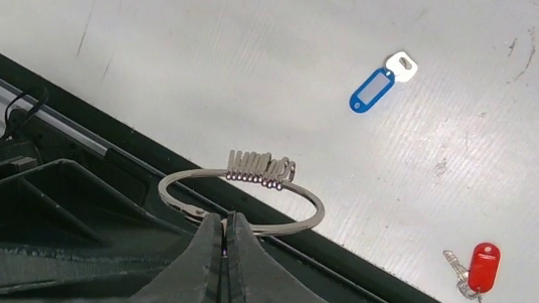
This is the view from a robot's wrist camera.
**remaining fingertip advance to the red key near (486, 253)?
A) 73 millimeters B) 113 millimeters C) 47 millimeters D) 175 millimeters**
B

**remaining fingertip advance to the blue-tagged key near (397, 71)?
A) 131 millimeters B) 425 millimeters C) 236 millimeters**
C

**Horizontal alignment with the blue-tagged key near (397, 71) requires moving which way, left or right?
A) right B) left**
A

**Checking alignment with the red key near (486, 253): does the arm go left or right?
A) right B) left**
A

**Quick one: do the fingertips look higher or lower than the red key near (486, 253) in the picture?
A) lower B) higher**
B

